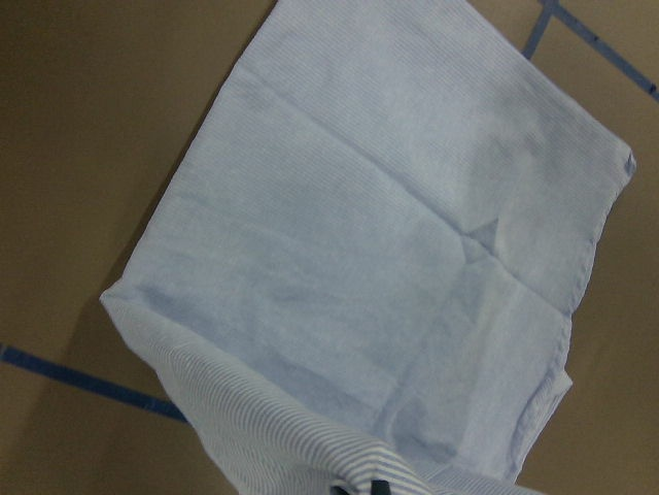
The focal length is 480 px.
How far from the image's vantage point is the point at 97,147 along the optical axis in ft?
1.00

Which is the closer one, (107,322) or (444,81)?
(107,322)

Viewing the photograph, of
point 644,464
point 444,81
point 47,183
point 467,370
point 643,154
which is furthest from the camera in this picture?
point 644,464

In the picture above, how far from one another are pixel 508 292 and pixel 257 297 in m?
0.21

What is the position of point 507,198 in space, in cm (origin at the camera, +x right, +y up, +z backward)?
(14.0, 4.1, -37.8)

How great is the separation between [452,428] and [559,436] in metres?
0.12

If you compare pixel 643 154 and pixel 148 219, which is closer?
pixel 148 219

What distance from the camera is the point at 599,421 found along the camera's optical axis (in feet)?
1.48

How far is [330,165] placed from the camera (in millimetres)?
344

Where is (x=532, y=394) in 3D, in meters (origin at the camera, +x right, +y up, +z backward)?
(0.176, -0.125, -0.414)

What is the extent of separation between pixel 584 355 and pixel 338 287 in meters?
0.25

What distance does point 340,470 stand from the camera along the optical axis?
14.4 cm

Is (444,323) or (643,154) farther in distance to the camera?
(643,154)

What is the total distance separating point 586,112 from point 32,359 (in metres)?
0.45

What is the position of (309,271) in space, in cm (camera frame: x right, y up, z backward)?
(-1.4, -1.5, -33.6)

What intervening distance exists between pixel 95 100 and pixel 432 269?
0.26 metres

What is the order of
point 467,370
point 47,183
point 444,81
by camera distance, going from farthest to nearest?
point 467,370
point 444,81
point 47,183

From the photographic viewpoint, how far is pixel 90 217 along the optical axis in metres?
0.31

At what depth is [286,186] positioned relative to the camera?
33.2 centimetres

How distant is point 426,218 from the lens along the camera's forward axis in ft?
1.20

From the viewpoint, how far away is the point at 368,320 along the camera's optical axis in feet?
1.17

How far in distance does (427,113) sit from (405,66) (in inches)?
1.50

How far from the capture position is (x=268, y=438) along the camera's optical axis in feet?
0.57
